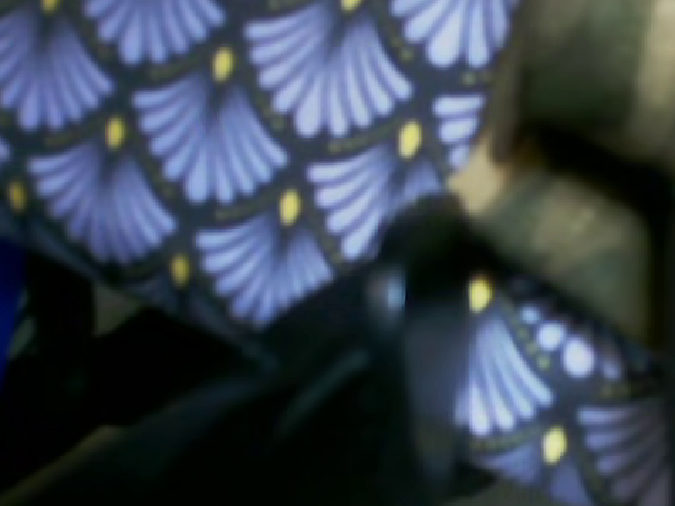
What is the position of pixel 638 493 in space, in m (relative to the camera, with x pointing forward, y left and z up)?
(0.123, -0.050, -0.042)

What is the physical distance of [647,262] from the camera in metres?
0.10

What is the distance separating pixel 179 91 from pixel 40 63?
0.101 ft

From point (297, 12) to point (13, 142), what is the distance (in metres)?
0.07

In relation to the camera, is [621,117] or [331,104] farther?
[331,104]

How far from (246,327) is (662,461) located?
82mm

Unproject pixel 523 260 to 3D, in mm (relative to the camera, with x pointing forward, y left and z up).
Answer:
(112, -27, -1)

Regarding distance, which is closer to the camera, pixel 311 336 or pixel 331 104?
pixel 311 336

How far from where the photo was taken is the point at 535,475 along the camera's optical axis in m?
0.13

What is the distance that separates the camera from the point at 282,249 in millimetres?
152

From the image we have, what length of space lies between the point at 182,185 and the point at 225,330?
2.8 cm

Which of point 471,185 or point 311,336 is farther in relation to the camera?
point 471,185

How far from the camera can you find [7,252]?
0.28 metres

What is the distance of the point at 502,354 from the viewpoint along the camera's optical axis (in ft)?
0.43

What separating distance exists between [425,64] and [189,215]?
2.16 inches

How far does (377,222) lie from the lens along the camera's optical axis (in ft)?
0.47

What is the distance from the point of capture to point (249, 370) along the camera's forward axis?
83mm

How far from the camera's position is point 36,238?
180mm

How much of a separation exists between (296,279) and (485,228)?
47mm

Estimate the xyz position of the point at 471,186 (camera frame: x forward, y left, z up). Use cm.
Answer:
(12.0, -2.1, 1.0)

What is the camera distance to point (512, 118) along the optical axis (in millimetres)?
113
